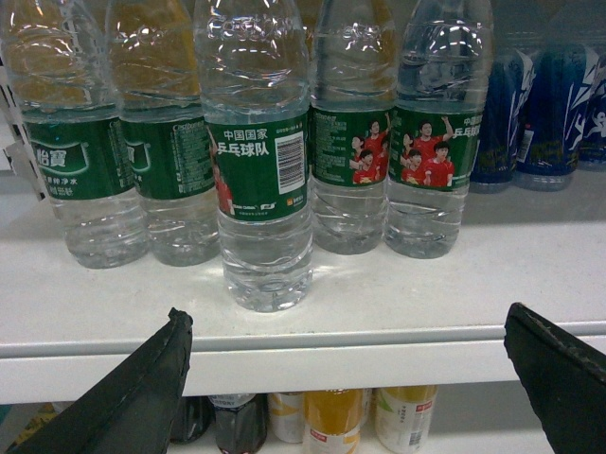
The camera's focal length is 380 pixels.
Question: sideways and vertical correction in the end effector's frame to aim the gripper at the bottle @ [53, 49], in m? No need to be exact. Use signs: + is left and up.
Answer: +0.17, +0.05

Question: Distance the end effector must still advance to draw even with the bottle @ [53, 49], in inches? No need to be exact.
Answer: 7

